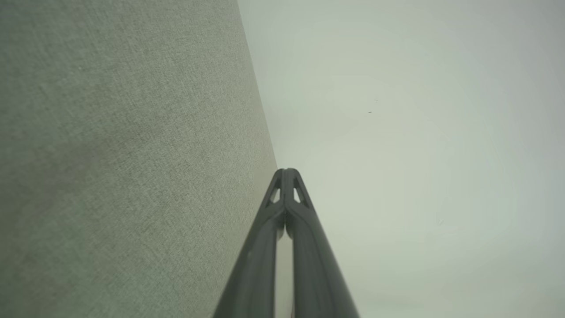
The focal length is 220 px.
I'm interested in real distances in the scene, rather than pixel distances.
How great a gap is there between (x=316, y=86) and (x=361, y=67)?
0.11m

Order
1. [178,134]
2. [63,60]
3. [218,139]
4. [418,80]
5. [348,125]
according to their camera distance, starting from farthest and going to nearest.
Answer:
[348,125], [418,80], [218,139], [178,134], [63,60]

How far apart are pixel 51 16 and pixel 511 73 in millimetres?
713

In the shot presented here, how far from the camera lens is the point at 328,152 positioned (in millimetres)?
639

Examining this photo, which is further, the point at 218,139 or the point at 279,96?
the point at 279,96

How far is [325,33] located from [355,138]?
27.9cm

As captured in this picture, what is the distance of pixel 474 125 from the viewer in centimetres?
51.6

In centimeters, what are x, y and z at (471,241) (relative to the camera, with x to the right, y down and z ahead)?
(63.8, 29.8, 68.9)

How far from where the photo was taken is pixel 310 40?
0.50 m

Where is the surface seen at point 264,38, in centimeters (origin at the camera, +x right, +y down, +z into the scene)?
(-4.0, -27.3, 51.1)

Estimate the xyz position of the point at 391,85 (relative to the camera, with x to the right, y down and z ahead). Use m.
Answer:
(0.266, -0.163, 0.513)

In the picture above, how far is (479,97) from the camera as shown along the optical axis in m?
0.48

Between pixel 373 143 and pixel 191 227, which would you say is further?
pixel 373 143

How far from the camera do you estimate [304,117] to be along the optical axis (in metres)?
0.60

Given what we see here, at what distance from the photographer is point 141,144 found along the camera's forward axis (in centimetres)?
12.5

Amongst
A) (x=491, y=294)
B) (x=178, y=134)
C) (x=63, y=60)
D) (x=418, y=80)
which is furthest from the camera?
(x=491, y=294)

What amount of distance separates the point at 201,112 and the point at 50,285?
0.437 ft

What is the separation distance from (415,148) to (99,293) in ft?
2.18

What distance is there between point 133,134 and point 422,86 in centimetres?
58.3

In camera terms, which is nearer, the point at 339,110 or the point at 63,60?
the point at 63,60

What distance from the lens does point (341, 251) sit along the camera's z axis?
0.85 metres

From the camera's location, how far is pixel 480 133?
52.1 cm

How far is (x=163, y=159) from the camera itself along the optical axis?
5.46 inches
